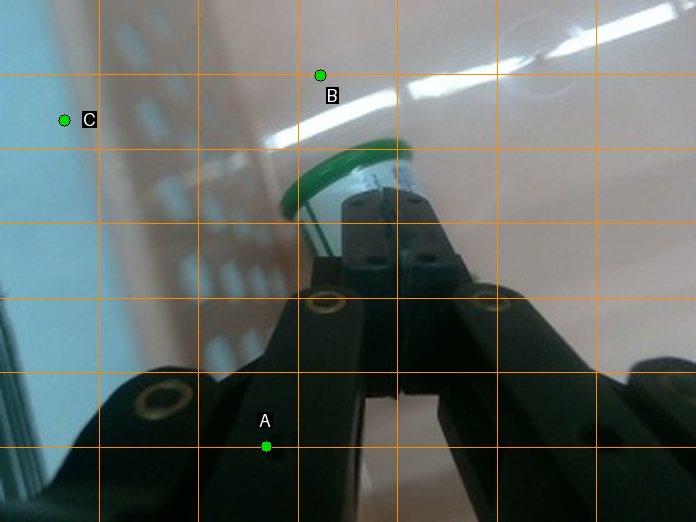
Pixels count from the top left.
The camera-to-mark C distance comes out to 0.164 metres.
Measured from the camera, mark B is 0.153 metres away.
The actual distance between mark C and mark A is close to 0.159 metres.
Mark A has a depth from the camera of 0.053 metres.
